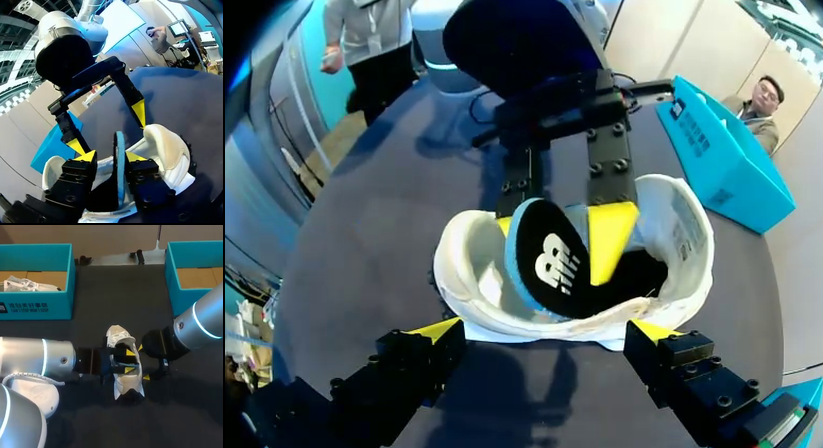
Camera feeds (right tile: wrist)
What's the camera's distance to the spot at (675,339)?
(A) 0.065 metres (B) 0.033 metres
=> (A)
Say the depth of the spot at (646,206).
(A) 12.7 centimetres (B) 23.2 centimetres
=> (A)
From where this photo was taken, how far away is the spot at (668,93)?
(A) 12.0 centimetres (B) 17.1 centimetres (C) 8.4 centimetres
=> (C)
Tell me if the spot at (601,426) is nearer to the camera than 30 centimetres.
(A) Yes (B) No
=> (A)
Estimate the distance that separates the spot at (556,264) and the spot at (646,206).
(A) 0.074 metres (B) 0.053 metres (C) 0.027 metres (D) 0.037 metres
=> (A)
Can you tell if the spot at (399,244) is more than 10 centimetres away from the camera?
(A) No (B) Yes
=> (B)
